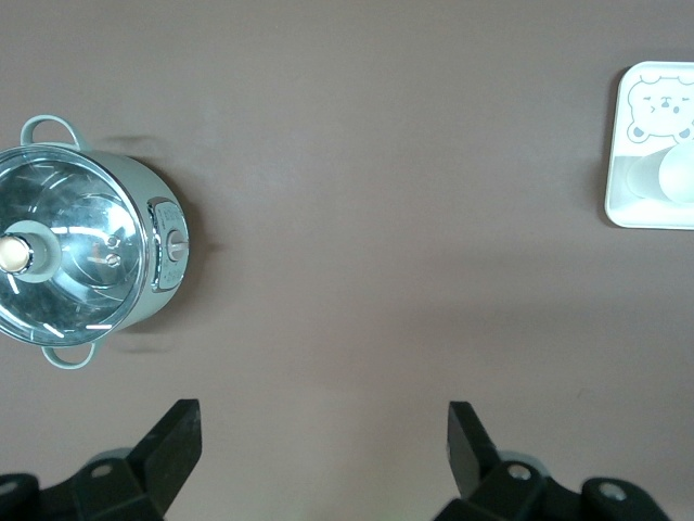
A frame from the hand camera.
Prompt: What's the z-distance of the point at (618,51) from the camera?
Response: It's 56.6 cm away.

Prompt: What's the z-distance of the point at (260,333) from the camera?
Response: It's 63.7 cm away.

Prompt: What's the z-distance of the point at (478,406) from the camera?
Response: It's 64.1 cm away.

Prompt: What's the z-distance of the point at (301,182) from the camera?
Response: It's 60.4 cm away.

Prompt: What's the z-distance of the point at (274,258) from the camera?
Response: It's 62.0 cm away.

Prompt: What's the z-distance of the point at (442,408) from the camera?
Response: It's 64.3 cm away.

